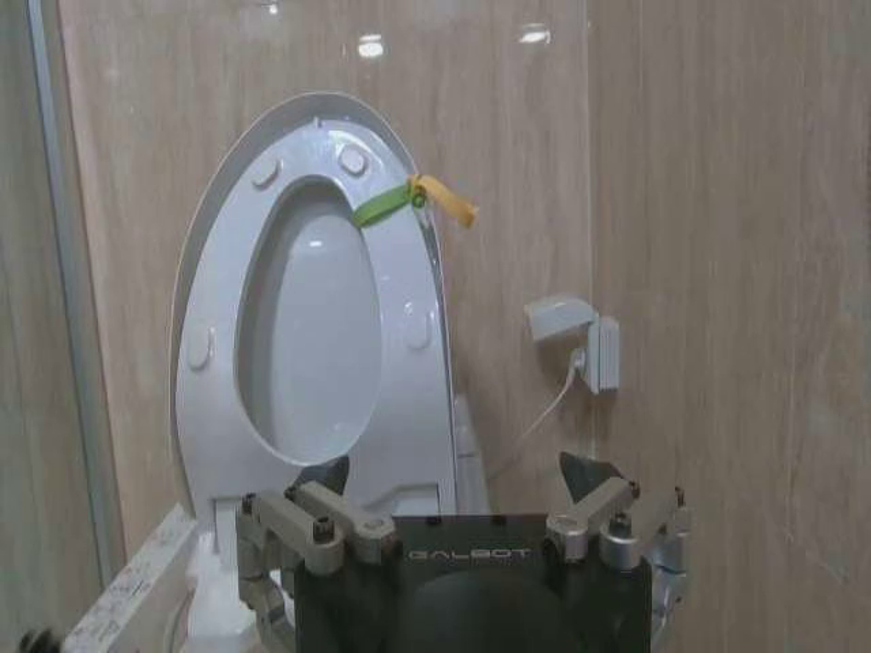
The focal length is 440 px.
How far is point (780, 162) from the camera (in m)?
0.39
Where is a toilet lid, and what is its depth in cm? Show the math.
Position in the image: (309, 353)
Opposite edges: (174, 315), (441, 298)
Size in pixels = √((441 − 174)² + (315 − 298)²) = 268 px
Actual size ≈ 36.7 cm
Distance = focal length × actual size / size in pixels = 440 × 36.7 / 268 = 60.3 cm
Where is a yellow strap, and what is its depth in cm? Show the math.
Position in the image: (464, 211)
Opposite edges: (409, 178), (473, 217)
Size in pixels = √((473 − 409)² + (217 − 178)²) = 75 px
Actual size ≈ 9.5 cm
Distance = focal length × actual size / size in pixels = 440 × 9.5 / 75 = 55.7 cm
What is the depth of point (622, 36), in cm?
70.2
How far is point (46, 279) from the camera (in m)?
0.89
